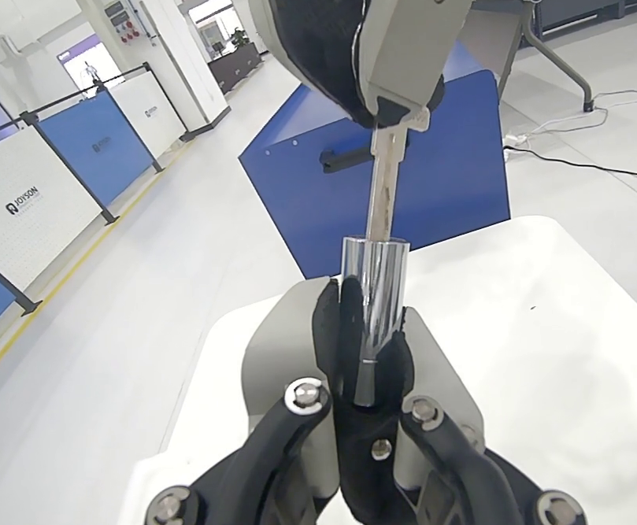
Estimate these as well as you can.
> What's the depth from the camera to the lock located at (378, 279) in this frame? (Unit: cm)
10.6
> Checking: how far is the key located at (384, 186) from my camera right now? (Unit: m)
0.112
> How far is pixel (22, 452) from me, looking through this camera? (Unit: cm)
165.9
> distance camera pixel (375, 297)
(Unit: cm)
10.7
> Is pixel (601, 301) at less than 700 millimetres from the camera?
yes
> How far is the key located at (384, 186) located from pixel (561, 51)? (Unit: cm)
409.7
